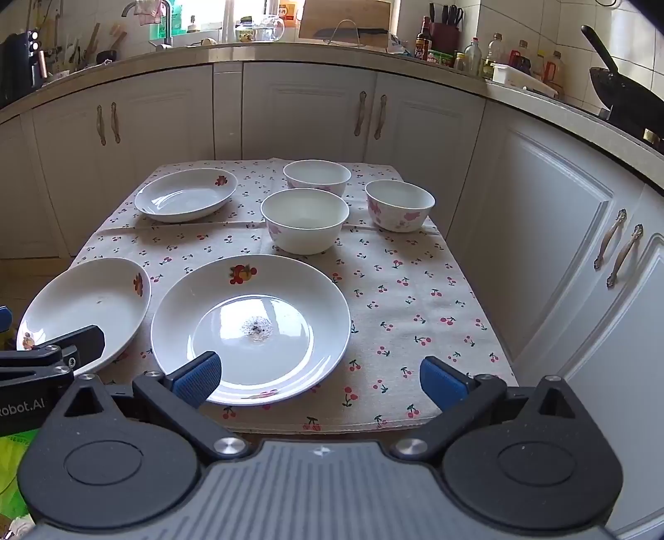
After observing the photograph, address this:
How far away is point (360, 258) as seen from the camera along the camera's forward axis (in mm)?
399

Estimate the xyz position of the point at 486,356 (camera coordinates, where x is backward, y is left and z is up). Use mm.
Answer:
(-286, -173, -75)

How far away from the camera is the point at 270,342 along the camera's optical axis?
285mm

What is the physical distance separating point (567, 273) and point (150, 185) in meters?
0.88

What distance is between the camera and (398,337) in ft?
0.99

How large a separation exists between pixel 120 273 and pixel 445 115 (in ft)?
3.15

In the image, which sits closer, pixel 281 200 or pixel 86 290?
pixel 86 290

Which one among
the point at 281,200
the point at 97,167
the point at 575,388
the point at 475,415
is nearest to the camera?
the point at 475,415

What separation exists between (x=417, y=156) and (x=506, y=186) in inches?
12.06

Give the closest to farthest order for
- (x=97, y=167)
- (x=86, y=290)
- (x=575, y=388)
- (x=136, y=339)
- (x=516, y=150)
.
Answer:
(x=136, y=339) → (x=86, y=290) → (x=575, y=388) → (x=516, y=150) → (x=97, y=167)

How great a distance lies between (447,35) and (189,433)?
4.867 feet

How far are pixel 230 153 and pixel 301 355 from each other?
2.639ft

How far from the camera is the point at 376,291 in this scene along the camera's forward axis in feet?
1.16

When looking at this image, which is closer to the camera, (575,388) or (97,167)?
(575,388)

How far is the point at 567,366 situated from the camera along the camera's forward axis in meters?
0.51

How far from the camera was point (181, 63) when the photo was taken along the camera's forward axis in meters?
0.62

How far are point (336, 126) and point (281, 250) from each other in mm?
624

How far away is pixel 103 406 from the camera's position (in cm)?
6.0

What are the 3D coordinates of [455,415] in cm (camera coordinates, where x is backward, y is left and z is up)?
(-6.6, -3.3, -3.2)

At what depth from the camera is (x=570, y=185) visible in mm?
506

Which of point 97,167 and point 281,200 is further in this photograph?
point 97,167

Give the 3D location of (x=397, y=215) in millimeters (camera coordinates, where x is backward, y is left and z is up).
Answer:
(-418, -106, 98)

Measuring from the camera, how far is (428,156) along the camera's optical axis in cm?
91.2
